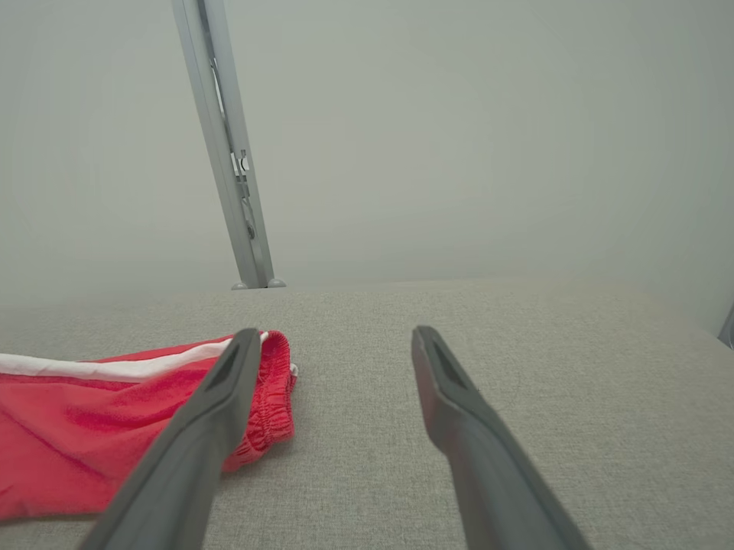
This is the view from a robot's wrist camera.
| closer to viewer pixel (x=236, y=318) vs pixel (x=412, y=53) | pixel (x=236, y=318) |
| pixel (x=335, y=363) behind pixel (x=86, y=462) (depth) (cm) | 12.7 |
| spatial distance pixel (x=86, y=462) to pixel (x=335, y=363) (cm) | 19.4 |
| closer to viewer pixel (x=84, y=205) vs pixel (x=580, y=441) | pixel (x=580, y=441) |
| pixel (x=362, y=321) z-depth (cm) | 39.7 |
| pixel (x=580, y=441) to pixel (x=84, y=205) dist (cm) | 87.4 |
